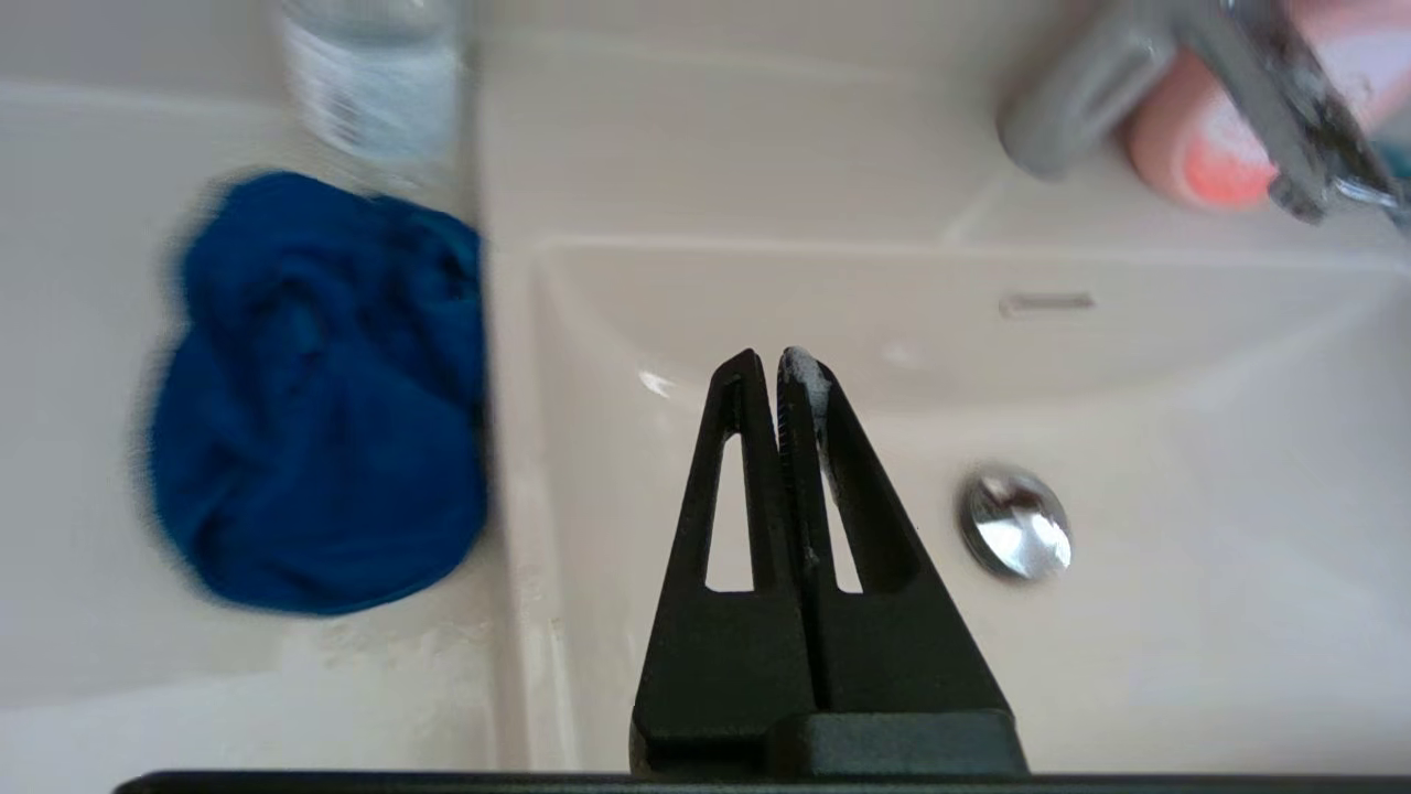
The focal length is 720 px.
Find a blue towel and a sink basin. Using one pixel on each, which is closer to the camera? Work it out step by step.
Blue towel: at (315, 459), depth ~ 23.5 cm
Sink basin: at (1187, 387), depth ~ 48.8 cm
Comparison: 23.5 < 48.8
Closer to the camera: blue towel
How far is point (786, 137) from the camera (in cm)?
36.4
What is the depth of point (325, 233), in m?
0.226
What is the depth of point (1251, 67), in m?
0.276
